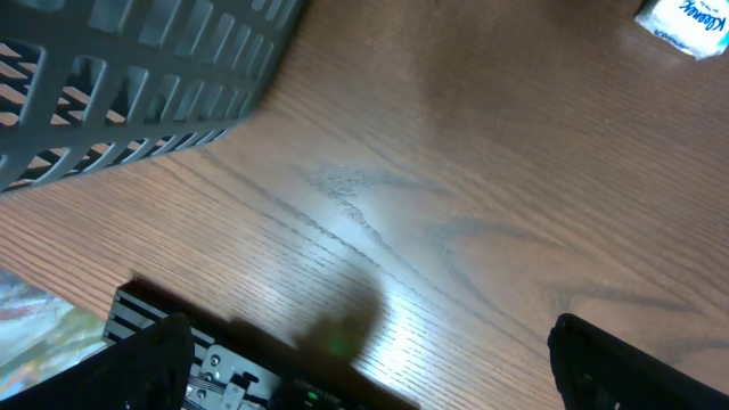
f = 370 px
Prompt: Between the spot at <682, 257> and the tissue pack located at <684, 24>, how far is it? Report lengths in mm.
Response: Around 169 mm.

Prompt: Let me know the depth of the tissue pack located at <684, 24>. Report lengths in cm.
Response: Around 23.3 cm.

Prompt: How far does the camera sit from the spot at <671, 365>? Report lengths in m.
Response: Around 0.298 m.

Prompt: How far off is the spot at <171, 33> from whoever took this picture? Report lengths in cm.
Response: Around 16.0 cm.

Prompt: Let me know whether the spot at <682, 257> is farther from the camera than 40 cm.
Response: No.

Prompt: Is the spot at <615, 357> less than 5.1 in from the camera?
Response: Yes.

